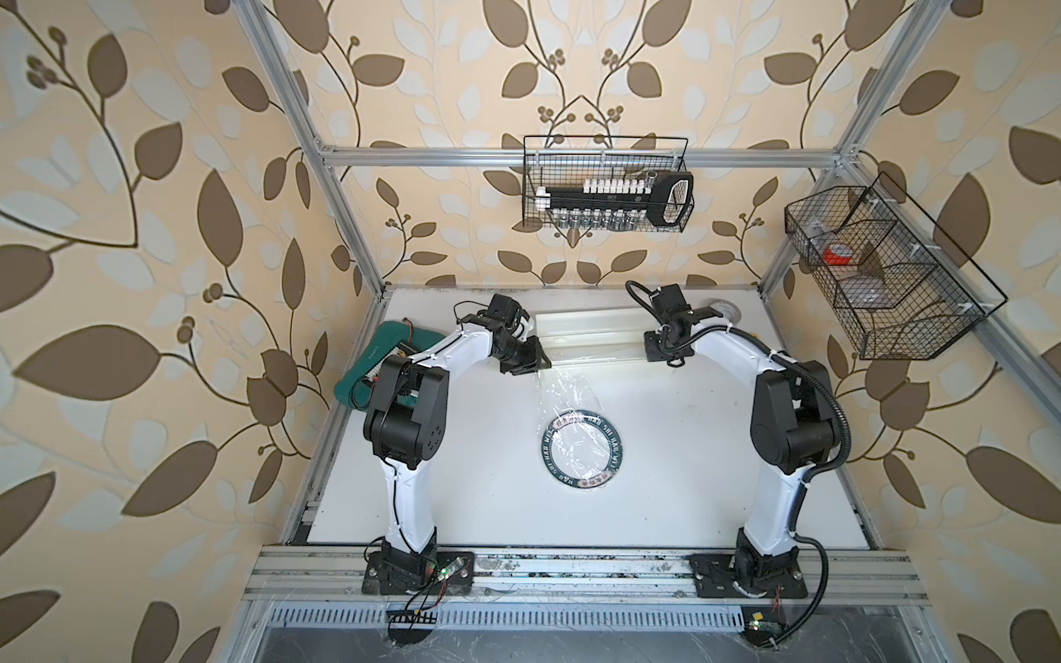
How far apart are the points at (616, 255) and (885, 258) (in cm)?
60.4
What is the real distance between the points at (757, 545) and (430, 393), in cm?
56.1
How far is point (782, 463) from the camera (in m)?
0.529
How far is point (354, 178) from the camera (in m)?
1.002
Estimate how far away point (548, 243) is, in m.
1.145
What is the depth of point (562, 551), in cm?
78.9
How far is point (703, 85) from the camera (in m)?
0.834
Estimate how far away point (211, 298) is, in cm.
66.5
